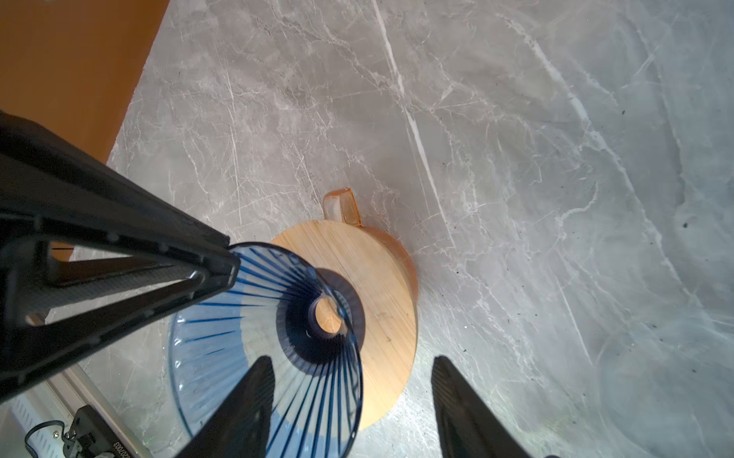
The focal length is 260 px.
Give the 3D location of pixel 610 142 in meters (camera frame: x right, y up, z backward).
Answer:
(0.192, 0.065, -0.212)

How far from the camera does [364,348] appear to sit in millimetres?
153

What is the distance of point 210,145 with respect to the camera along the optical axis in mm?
324

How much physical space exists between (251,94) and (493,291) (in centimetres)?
33.3

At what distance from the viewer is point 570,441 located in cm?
20.9

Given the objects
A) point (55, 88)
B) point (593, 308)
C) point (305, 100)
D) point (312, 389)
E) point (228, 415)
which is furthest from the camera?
point (55, 88)

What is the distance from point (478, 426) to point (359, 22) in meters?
0.334

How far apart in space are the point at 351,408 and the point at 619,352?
21.4cm

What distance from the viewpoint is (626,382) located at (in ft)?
0.664

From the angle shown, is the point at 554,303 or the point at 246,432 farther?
the point at 554,303

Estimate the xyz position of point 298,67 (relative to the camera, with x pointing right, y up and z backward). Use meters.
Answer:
(-0.080, 0.177, -0.295)

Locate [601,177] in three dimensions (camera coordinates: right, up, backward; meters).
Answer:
(0.185, 0.039, -0.213)

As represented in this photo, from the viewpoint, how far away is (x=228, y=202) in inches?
12.22

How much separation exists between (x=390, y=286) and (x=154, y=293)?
0.359 feet

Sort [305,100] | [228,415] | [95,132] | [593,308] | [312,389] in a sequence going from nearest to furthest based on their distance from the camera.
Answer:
[228,415], [312,389], [593,308], [305,100], [95,132]

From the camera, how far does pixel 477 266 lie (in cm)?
23.3

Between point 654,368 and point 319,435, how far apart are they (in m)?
0.241

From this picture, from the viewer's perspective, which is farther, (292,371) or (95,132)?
(95,132)

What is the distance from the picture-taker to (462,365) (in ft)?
0.760

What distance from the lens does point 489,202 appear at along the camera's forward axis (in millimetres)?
233

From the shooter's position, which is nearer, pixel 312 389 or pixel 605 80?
pixel 312 389

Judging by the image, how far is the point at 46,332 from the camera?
77 millimetres

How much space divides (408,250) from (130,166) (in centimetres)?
41.5
